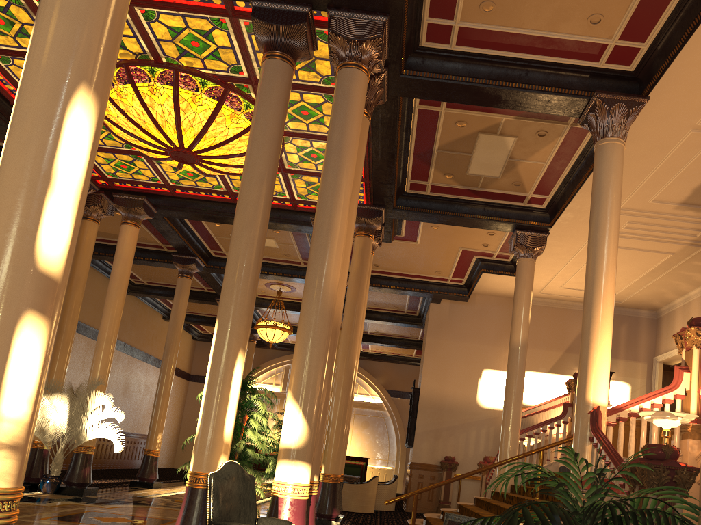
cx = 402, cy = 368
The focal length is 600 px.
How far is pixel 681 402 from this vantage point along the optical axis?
704 centimetres

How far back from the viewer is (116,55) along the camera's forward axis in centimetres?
283

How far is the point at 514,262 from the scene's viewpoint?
1385 centimetres

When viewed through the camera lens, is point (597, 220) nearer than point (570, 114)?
Yes

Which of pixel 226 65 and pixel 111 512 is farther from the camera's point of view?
pixel 111 512

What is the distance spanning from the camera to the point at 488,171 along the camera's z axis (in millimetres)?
9971

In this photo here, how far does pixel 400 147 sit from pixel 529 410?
7.81m

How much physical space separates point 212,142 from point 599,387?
6693 millimetres

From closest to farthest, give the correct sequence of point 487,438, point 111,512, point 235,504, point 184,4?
point 235,504, point 184,4, point 111,512, point 487,438

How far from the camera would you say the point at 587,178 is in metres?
9.24

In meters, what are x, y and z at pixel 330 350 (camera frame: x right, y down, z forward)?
(-0.77, -0.21, 6.77)

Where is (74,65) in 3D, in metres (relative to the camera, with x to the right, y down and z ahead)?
(-1.44, -1.34, 2.62)

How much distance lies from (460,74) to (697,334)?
167 inches

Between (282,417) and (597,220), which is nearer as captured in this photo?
(597,220)

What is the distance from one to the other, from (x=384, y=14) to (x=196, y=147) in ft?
13.4

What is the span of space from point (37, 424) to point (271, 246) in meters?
6.51

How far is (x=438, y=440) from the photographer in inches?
649

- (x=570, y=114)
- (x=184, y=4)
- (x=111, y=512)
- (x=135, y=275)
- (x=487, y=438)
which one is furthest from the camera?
(x=135, y=275)

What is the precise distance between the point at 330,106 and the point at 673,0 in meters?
4.54

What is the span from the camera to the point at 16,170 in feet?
8.21

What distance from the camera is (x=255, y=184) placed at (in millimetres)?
6146

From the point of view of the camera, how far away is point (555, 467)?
11.0 metres

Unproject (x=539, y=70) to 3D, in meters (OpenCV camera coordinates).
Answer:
(1.69, -3.66, 7.29)
